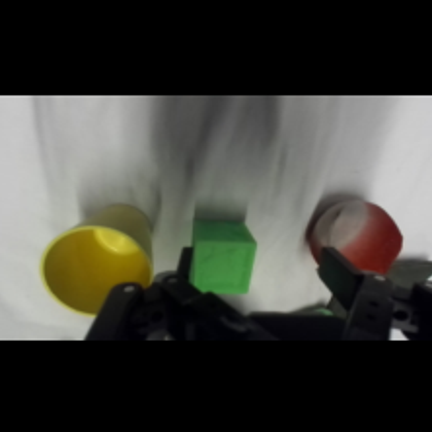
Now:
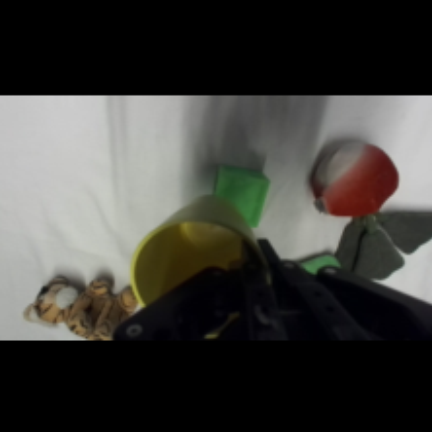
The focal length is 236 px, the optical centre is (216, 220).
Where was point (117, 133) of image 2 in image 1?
[78, 188]
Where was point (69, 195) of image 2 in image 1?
[13, 262]
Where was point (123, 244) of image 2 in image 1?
hidden
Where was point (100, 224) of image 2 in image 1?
hidden
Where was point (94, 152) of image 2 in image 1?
[46, 211]
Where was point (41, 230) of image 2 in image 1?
out of view
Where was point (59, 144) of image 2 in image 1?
out of view
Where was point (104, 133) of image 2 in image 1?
[59, 188]
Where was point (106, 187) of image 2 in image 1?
hidden
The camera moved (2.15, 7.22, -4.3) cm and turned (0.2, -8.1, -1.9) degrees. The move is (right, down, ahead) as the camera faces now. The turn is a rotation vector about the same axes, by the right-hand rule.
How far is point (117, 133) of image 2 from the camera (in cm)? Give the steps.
In image 1: (78, 188)
Lens distortion: small
Corrected for the turn = (78, 188) rotated by (-0.2, 8.1, 1.9) degrees = (121, 187)
Parallax in y = 187 - 133 = 54 px
Pixels from centre = 187 - 220 = -33 px
Depth = (focal length × move down - pixels from centre × move ahead) / parallax = (236 × 7.22 - (-33) × (-4.3)) / 54 = (1703.92 - 141.9) / 54 = 1562.02 / 54 = 28.9 cm
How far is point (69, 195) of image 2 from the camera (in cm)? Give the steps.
In image 1: (13, 262)
Lens distortion: small
Corrected for the turn = (13, 262) rotated by (-0.2, 8.1, 1.9) degrees = (64, 253)
Parallax in y = 253 - 195 = 58 px
Pixels from centre = 253 - 220 = 33 px
Depth = (focal length × move down - pixels from centre × move ahead) / parallax = (236 × 7.22 - 33 × (-4.3)) / 58 = (1703.92 - (-141.9)) / 58 = 1845.82 / 58 = 31.8 cm
